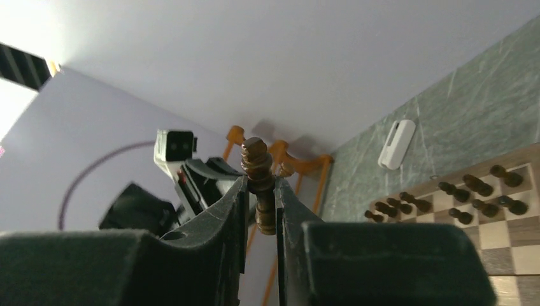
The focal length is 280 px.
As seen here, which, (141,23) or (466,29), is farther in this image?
(141,23)

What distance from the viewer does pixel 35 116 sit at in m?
0.793

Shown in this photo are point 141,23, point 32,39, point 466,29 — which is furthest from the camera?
point 32,39

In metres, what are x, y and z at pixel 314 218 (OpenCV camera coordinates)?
(0.013, 0.022, 0.091)

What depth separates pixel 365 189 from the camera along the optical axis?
2.028 ft

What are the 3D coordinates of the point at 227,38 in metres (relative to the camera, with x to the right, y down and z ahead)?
(-0.106, -0.253, 0.618)

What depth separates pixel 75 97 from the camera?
0.849 metres

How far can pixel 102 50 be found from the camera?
77.8 cm

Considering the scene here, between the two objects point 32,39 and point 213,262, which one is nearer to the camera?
point 213,262

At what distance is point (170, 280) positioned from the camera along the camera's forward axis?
48 mm

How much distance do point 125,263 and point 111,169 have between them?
900 mm

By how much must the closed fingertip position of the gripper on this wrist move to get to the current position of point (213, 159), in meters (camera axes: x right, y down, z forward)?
(-0.074, -0.009, 0.205)

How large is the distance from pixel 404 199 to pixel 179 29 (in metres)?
0.593

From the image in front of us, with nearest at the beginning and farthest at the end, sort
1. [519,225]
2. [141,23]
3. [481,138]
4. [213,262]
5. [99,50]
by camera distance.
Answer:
[213,262] → [519,225] → [481,138] → [141,23] → [99,50]

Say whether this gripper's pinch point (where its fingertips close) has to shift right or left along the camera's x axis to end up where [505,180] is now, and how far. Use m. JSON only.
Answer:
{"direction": "right", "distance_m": 0.269}

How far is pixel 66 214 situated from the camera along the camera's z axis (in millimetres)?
728

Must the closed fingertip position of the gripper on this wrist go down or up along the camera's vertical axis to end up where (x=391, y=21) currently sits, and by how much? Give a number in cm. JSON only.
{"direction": "up", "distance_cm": 24.8}

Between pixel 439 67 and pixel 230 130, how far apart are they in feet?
2.040

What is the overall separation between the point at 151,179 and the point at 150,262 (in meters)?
0.868

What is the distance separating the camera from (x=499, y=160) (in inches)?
13.42

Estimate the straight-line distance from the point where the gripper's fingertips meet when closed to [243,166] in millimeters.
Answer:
20

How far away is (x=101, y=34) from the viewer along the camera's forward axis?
0.725m

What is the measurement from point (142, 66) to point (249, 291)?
0.715 m

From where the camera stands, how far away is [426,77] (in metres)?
0.556

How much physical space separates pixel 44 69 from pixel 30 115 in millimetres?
2403

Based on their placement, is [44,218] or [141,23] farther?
[44,218]

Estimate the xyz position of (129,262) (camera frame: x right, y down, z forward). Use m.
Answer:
(-0.018, 0.014, 0.034)
